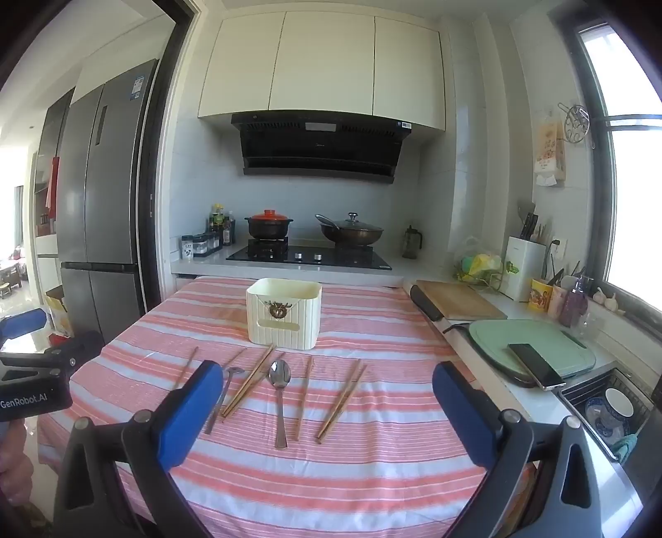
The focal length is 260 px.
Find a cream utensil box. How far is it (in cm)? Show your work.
Position in the image: (284, 309)
Edge pixels: (247, 311), (320, 316)
Size in pixels = √((320 − 247)² + (316 − 311)²) = 73 px
Actual size ≈ 16.4 cm
Depth = focal length × actual size / size in pixels = 260 × 16.4 / 73 = 58.4 cm
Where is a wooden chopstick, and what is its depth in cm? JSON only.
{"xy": [336, 415], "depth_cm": 37.6}
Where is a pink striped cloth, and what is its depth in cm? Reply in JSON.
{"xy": [392, 471], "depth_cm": 26.8}
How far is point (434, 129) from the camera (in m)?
1.025
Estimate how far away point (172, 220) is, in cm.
97.4
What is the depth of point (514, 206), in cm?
84.0
